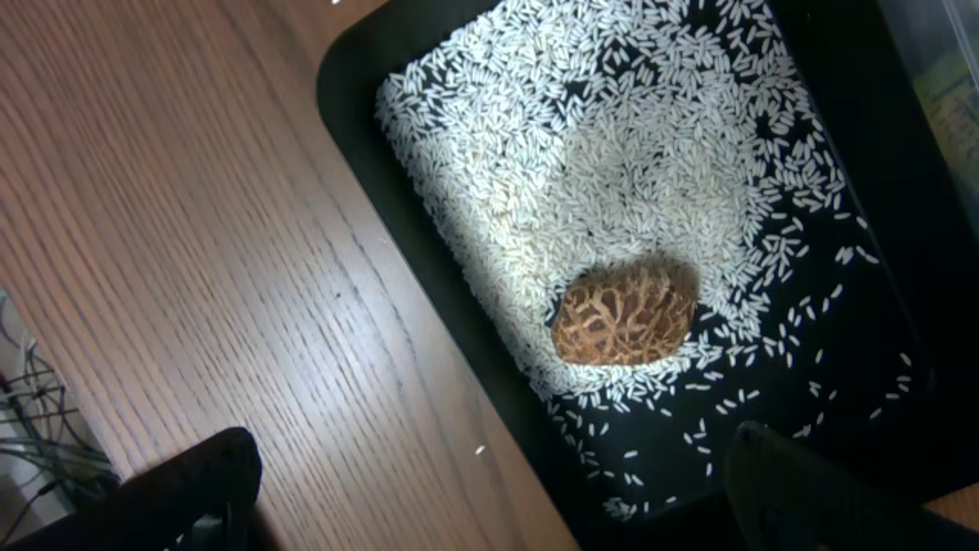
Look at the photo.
Laterally, the black rectangular tray located at [920, 456] lies away from the gripper tips by 19.3 cm to the right.
The forward distance from the fingertips along the approach axis to the black rectangular tray located at [920, 456] is 9.3 cm.
In the camera picture, the vertical way to aim at the black rectangular tray located at [920, 456] is down.
